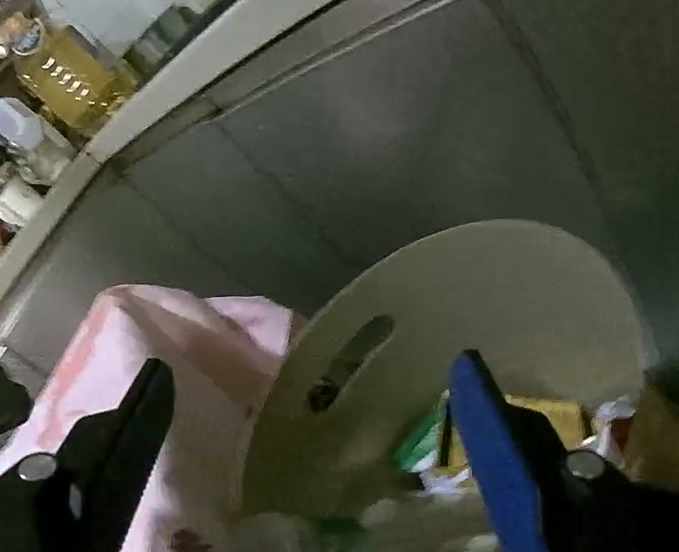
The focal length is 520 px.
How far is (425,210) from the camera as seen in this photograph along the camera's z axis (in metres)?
0.512

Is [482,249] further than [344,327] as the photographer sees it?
No

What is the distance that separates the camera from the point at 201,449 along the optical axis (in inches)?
11.54

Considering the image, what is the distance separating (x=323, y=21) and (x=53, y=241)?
0.653m

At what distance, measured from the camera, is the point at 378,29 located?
0.354 m

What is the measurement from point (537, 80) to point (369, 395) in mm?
243

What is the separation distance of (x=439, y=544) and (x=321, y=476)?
114 mm

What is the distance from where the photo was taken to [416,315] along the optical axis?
0.323 metres

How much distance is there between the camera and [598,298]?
0.677ft

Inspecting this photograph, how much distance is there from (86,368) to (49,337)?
445 mm

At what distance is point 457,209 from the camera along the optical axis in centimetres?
48.7

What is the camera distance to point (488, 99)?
1.173ft

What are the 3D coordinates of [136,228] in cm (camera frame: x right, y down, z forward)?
(-36.9, -8.3, 88.7)

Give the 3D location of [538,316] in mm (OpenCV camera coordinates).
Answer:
(109, 24, 269)

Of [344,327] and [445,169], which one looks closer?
[344,327]

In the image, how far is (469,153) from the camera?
1.360 ft

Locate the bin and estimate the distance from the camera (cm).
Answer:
[475,268], 27.8 cm

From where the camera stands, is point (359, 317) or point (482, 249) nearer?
point (482, 249)
